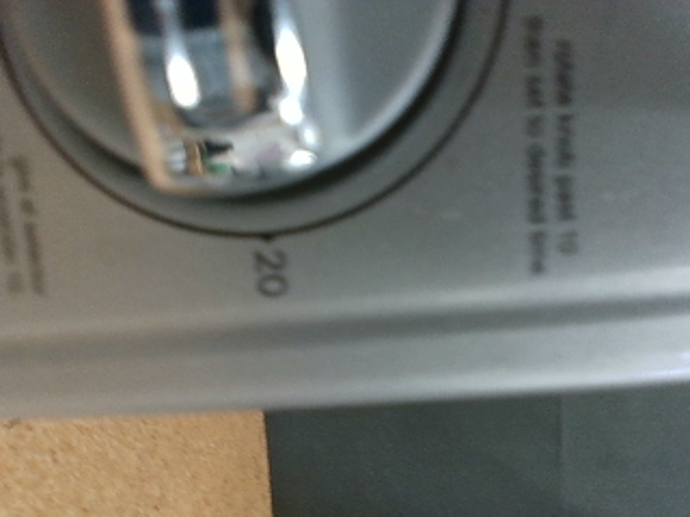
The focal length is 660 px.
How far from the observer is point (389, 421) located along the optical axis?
429mm

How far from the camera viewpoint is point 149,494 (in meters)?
0.280

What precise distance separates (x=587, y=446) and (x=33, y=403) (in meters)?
0.402

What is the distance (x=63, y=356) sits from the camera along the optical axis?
0.061 meters

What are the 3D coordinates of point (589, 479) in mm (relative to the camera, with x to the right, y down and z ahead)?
(146, 139, 414)

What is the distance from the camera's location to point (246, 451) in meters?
0.407

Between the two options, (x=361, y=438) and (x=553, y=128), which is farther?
(x=361, y=438)

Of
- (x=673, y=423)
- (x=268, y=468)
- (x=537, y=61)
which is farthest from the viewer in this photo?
(x=268, y=468)

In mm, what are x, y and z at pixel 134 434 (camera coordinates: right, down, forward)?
(-89, 72, 269)

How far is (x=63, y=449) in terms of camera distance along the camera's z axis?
221 millimetres

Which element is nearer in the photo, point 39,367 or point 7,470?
point 39,367

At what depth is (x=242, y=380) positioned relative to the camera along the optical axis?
0.197ft

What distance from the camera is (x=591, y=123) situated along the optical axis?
0.056 metres

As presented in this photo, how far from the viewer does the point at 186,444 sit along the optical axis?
31.9 centimetres

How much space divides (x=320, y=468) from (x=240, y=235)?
16.23 inches

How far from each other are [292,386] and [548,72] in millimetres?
35

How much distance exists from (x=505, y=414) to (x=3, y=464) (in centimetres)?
29.9

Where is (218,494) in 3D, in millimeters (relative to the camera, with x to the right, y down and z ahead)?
(-74, 129, 358)

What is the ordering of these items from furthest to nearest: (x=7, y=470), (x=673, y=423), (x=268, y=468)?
(x=268, y=468) > (x=673, y=423) > (x=7, y=470)

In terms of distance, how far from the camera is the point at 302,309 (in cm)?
5.9

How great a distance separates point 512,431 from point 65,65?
0.403 metres
